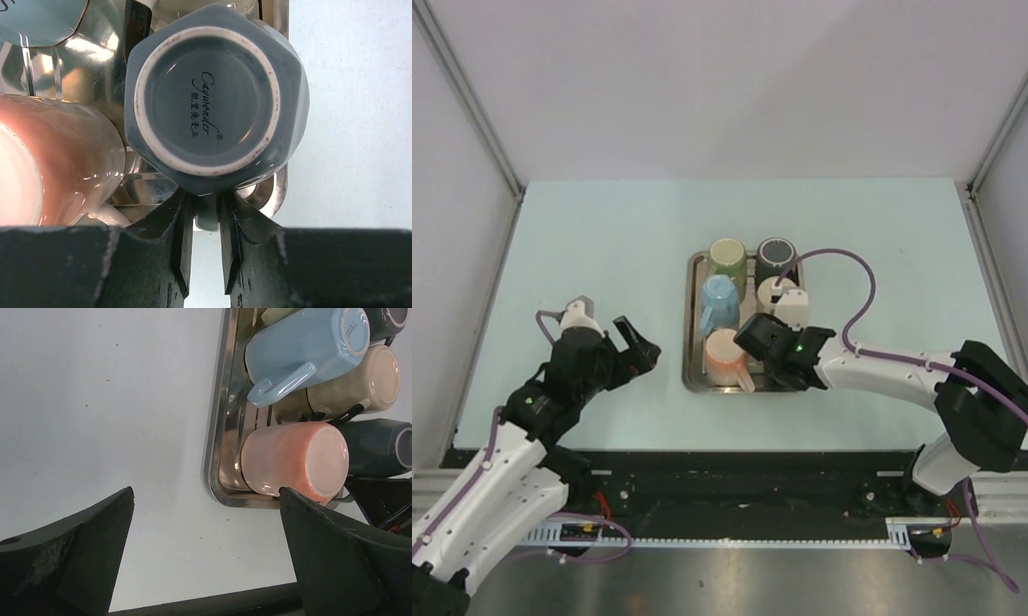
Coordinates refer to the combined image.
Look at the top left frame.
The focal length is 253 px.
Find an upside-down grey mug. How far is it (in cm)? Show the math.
Pixel: (212, 103)
Opposite edges: (129, 144), (300, 60)
Apparent span = √((300 − 129)² + (144 − 60)²) = 191 px
Real span ≈ 6.3 cm
Distance = focal length × real span ÷ apparent span = 253 × 6.3 ÷ 191 = 8.3 cm
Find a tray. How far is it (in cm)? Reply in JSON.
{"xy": [96, 51], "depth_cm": 18.9}
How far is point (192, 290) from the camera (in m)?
0.220
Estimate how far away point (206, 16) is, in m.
0.077
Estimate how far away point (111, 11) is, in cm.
18.4
